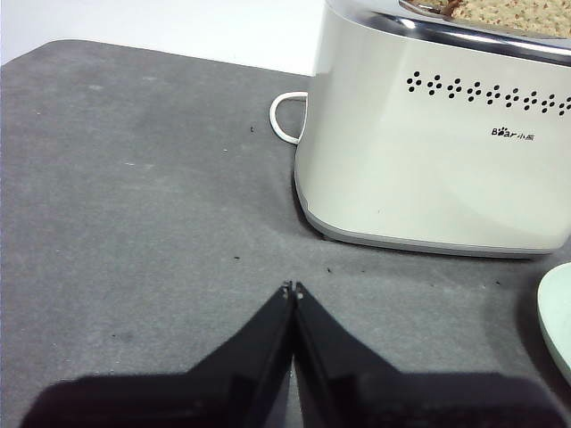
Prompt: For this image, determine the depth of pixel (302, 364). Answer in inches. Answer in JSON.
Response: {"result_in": 4.1}

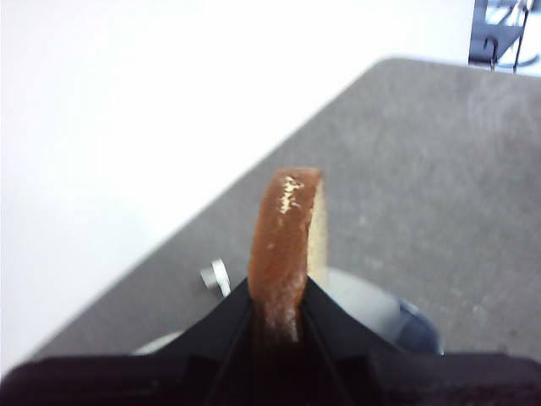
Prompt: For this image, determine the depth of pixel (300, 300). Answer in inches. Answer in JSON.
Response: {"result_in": 4.1}

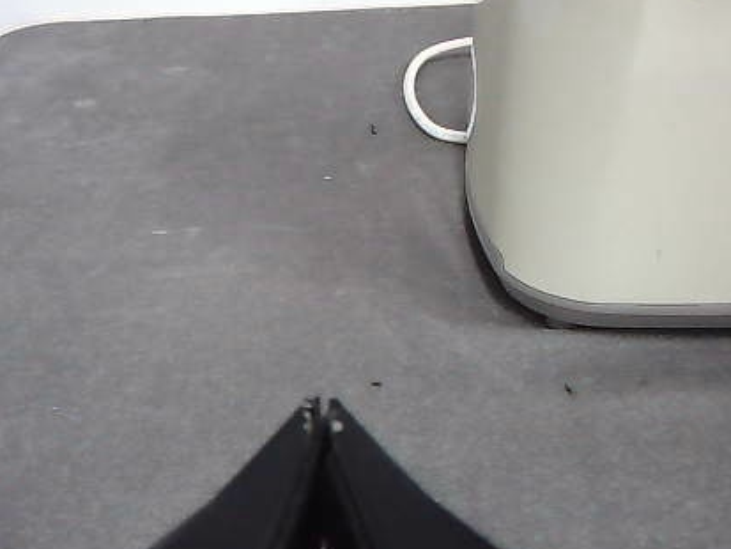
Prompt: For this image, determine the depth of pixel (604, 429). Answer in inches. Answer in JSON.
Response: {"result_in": 11.7}

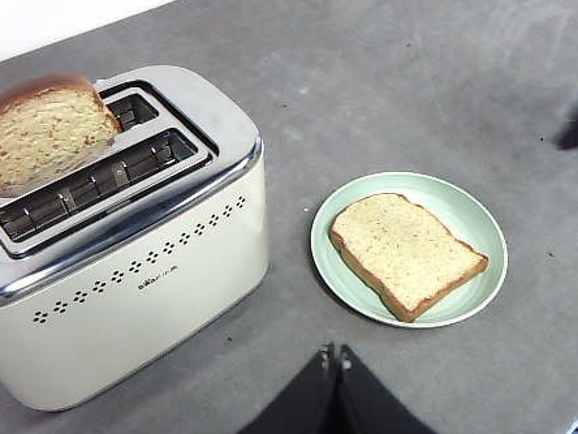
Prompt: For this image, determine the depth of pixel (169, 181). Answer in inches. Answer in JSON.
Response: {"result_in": 17.0}

